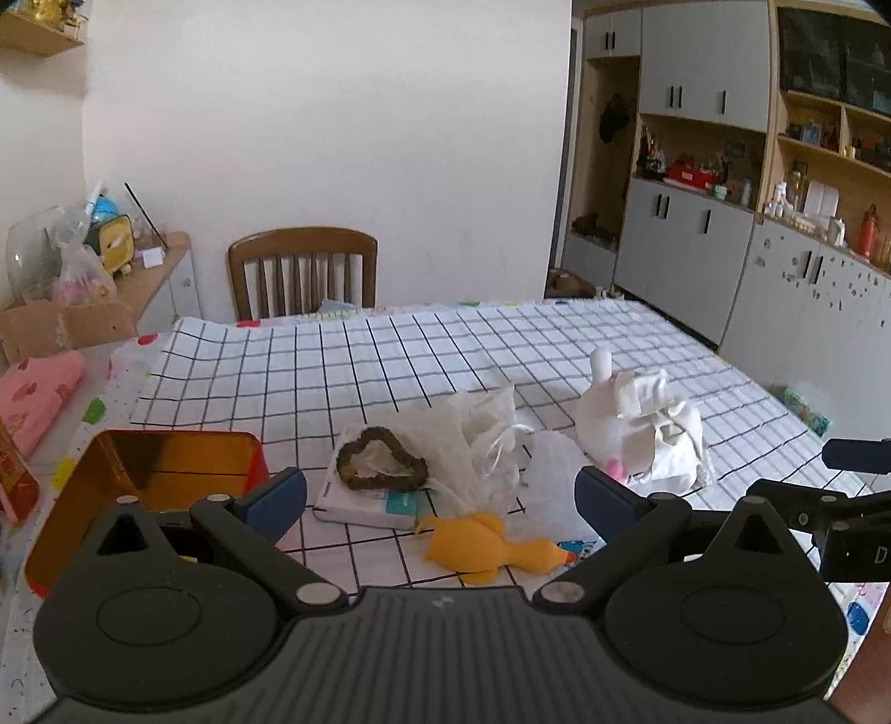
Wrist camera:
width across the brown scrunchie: 5.3 cm.
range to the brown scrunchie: 34.5 cm.
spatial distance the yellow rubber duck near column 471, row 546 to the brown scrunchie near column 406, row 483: 7.9 cm.
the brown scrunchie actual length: 7.8 cm.
